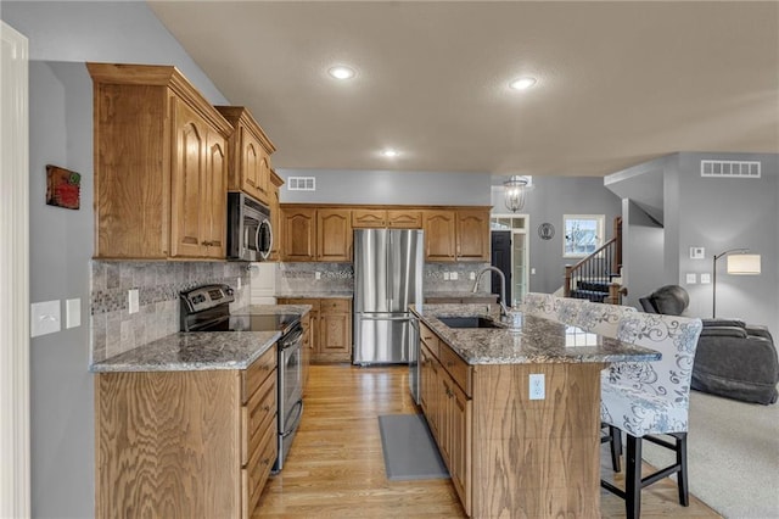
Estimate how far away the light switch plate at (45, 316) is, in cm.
138.9
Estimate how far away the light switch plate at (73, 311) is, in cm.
152.9
